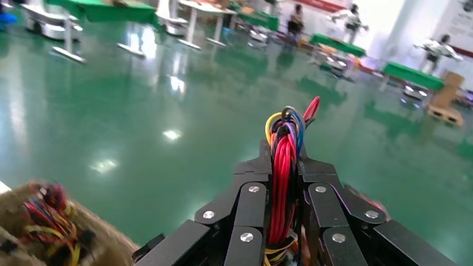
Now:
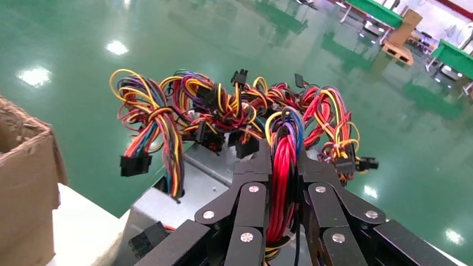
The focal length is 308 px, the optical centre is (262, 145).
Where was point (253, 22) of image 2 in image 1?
[294, 100]
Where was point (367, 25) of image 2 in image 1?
[408, 91]
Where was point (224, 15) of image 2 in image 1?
[268, 97]
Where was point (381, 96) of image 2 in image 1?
[433, 160]
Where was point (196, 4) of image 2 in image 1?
[241, 90]
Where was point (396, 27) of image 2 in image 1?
[438, 90]
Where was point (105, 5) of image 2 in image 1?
[164, 102]
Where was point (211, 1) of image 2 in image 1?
[255, 85]
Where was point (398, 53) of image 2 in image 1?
[445, 115]
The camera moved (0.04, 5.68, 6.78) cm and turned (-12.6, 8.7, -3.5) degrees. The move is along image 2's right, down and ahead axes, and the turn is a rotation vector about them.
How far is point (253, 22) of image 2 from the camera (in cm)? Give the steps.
Same point in image 1: (294, 100)
Lens distortion: small
Without the rotation = (294, 100) rotated by (12.6, -8.7, 3.5) degrees = (252, 28)
Shift in y = 28 − 22 = 6 px, too small to triangulate
Depth ≈ 351.3 cm
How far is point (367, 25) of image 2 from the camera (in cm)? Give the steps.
Same point in image 1: (408, 91)
Lens distortion: small
Without the rotation = (408, 91) rotated by (12.6, -8.7, 3.5) degrees = (366, 31)
Shift in y = 31 − 25 = 6 px, too small to triangulate
Depth ≈ 529.8 cm
